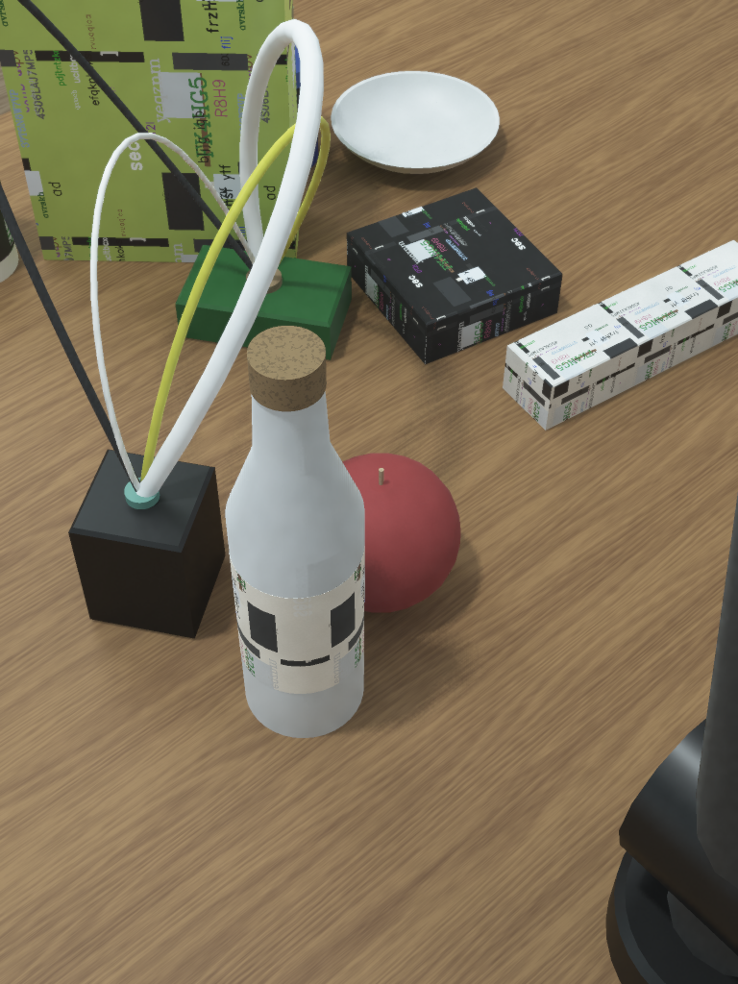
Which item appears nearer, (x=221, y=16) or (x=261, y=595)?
(x=261, y=595)

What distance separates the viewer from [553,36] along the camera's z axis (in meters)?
1.101

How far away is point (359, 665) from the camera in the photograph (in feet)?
2.181

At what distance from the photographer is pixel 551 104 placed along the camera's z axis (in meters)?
1.039

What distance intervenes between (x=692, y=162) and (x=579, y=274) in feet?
0.509

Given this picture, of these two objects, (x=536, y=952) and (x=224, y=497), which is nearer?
(x=536, y=952)

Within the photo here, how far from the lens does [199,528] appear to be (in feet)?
2.253

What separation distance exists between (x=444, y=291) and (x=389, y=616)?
0.742 ft

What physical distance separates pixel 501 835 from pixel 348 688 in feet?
0.326

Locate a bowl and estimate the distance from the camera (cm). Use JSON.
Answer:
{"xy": [415, 121], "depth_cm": 101.7}

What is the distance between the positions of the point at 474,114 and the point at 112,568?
0.495 meters

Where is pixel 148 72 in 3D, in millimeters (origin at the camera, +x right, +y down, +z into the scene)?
(-129, -246, 808)

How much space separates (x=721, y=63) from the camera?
3.533 ft

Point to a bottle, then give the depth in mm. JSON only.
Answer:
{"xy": [296, 547], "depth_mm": 570}

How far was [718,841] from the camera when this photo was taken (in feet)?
1.606

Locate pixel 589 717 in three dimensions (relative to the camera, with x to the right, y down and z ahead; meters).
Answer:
(0.110, 0.112, 0.687)

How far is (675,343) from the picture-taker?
835 millimetres

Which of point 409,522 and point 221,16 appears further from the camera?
point 221,16

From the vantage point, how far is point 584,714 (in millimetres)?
688
